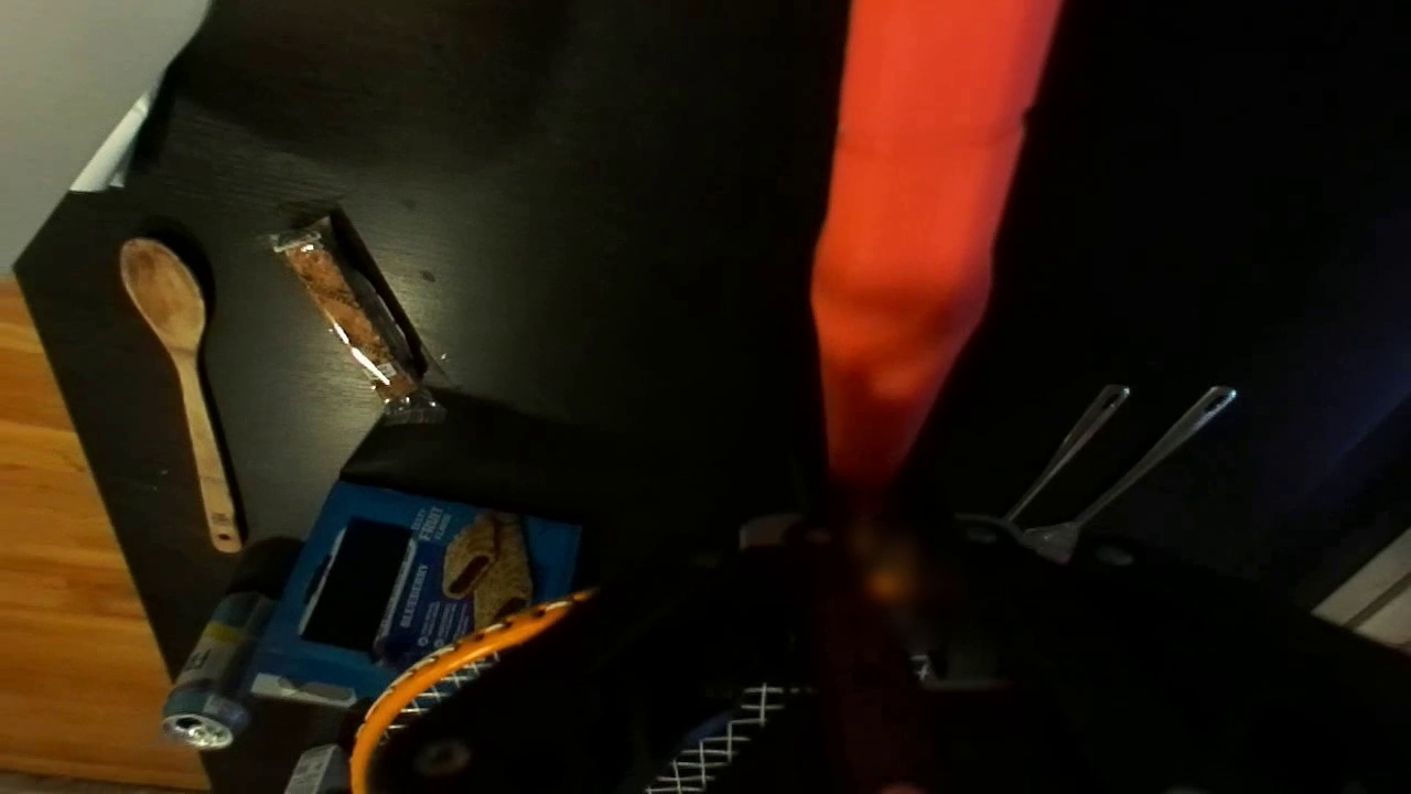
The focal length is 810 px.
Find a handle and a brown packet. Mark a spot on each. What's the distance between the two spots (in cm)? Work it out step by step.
Handle: pixel (217, 503), depth ≈ 66.4 cm
Brown packet: pixel (349, 304), depth ≈ 52.2 cm
Difference across the image ≈ 22.5 cm
Depth difference = 66.4 - 52.2 = 14.2 cm
Distance = √(difference across the image² + depth difference²) = √(22.5² + 14.2²) = 26.6 cm
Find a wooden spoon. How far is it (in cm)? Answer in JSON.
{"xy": [159, 282], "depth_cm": 52.2}
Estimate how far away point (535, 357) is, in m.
0.571
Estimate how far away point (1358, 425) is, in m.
0.600
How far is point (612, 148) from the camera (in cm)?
47.2
